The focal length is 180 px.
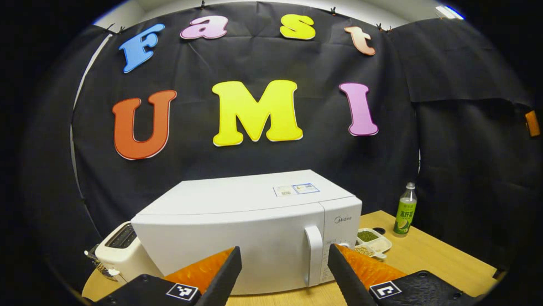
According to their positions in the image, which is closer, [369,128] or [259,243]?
[259,243]

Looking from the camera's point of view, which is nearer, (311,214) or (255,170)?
(311,214)

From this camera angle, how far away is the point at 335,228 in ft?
0.79

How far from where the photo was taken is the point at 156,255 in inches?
8.20

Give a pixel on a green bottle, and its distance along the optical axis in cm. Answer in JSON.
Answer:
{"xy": [406, 211], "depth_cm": 37.2}

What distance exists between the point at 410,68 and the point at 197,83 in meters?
1.05

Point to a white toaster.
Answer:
[120,246]

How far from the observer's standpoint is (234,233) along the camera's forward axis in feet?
0.74

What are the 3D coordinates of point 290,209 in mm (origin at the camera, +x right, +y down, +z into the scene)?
(27, 93, 245)

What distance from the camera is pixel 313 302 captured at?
0.727 ft

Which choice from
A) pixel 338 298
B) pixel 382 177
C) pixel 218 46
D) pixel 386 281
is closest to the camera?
pixel 386 281

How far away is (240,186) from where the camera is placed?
38.0 centimetres

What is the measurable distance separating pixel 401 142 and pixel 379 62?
508mm

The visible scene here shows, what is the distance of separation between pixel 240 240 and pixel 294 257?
3.90 inches

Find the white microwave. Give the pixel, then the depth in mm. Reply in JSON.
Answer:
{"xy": [244, 232], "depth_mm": 226}

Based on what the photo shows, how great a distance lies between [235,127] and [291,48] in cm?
49.5

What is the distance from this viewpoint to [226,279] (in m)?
0.09

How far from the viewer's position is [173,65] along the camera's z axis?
0.57m

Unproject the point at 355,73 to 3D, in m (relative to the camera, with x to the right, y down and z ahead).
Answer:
(0.403, -0.469, 0.738)

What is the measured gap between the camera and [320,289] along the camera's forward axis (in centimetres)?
26.1
